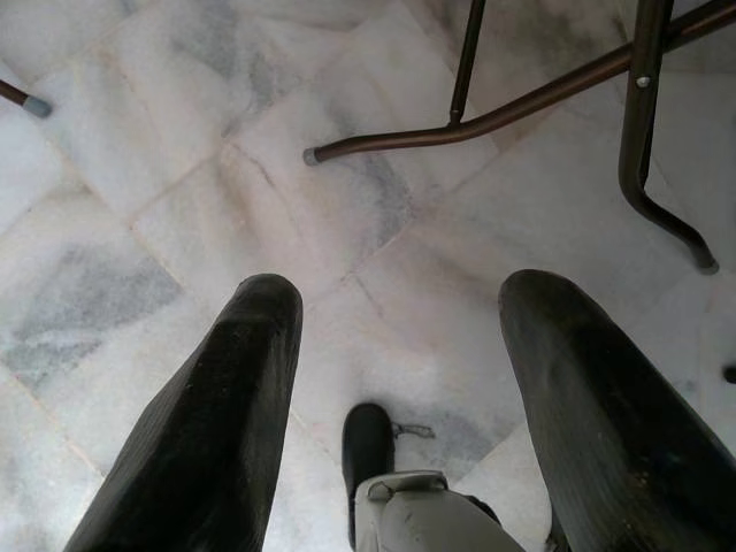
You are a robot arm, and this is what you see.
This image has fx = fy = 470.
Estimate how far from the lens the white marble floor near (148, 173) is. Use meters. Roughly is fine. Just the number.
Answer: 0.70
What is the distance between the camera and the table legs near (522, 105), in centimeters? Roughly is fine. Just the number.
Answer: 49
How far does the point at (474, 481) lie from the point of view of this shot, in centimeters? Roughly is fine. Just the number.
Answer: 65
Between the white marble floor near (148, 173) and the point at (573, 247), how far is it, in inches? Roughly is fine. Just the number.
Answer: 26
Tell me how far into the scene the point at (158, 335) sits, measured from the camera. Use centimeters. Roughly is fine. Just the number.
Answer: 66
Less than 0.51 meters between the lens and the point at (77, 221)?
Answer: No
